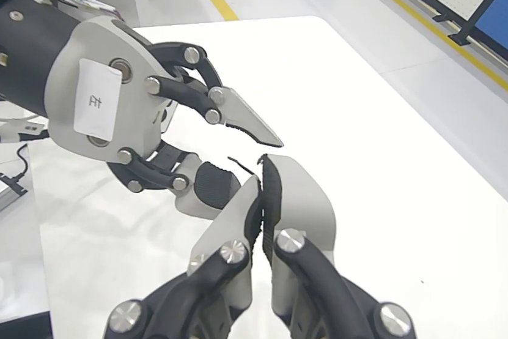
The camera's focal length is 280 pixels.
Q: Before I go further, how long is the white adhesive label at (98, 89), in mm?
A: ~38 mm
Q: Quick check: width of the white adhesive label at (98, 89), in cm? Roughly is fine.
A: ~2 cm
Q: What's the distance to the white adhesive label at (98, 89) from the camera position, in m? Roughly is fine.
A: ~0.14 m
